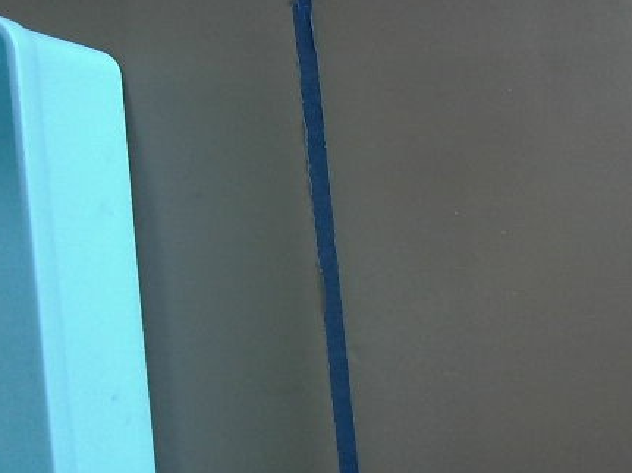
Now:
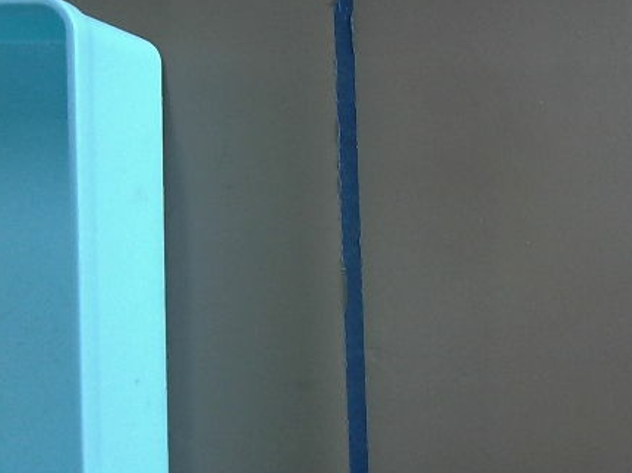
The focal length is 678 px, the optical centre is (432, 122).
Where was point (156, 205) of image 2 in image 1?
[123, 219]
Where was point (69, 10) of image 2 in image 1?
[9, 27]
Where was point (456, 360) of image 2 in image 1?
[440, 356]
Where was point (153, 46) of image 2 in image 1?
[110, 57]
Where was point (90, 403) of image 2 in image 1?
[60, 424]
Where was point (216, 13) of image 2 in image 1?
[173, 20]
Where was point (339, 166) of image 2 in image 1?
[309, 167]
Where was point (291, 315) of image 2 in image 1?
[270, 321]
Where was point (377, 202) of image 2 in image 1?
[350, 202]
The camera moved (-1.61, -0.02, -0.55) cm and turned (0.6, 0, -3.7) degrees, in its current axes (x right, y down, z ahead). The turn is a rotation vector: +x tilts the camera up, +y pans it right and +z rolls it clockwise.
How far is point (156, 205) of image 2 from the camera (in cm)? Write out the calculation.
Same point in image 1: (123, 219)
Lens distortion: small
Corrected for the turn = (123, 219) rotated by (-0.6, 0, 3.7) degrees = (117, 206)
Disparity in x = 117 − 156 = -39 px
Pixels from centre = 117 − 432 = -315 px
Depth = (focal length × move right − pixels from centre × move ahead) / disparity = (678 × (-1.61) − (-315) × (-0.55)) / (-39) = (-1091.58 − 173.25) / (-39) = -1264.83 / (-39) = 32.4 cm
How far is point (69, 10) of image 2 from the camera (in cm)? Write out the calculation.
Same point in image 1: (9, 27)
Lens distortion: small
Corrected for the turn = (9, 27) rotated by (-0.6, 0, 3.7) degrees = (16, 7)
Disparity in x = 16 − 69 = -53 px
Pixels from centre = 16 − 432 = -416 px
Depth = (focal length × move right − pixels from centre × move ahead) / disparity = (678 × (-1.61) − (-416) × (-0.55)) / (-53) = (-1091.58 − 228.8) / (-53) = -1320.38 / (-53) = 24.9 cm
